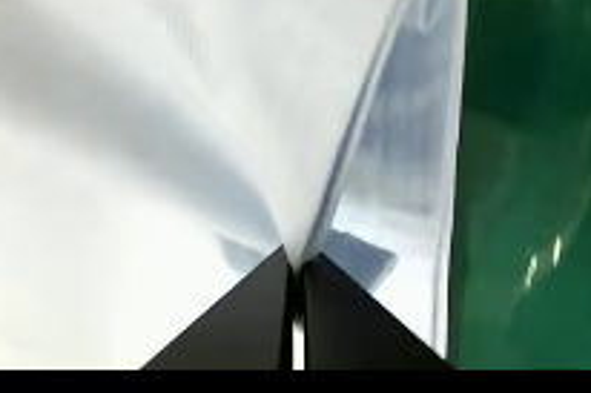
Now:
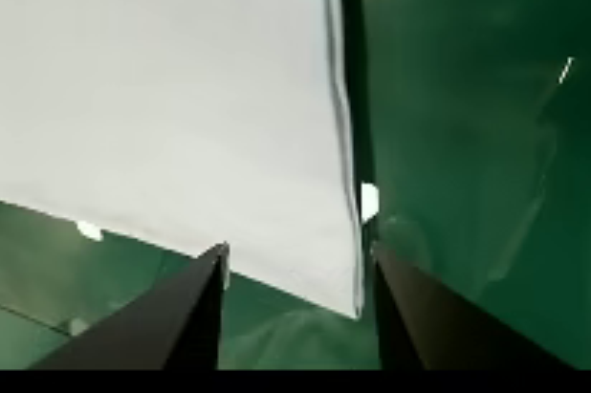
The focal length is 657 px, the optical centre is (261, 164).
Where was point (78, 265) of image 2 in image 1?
out of view
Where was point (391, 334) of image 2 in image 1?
on the gripper
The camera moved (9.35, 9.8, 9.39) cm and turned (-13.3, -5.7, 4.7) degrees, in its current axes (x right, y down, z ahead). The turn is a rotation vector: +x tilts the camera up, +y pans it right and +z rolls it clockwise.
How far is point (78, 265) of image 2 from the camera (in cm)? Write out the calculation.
Same point in image 1: out of view, so can't triangulate
Depth by eye ~ 36.6 cm
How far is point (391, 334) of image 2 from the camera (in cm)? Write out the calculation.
Same point in image 1: it moves with the camera, so can't triangulate
Depth by eye ~ 14.4 cm
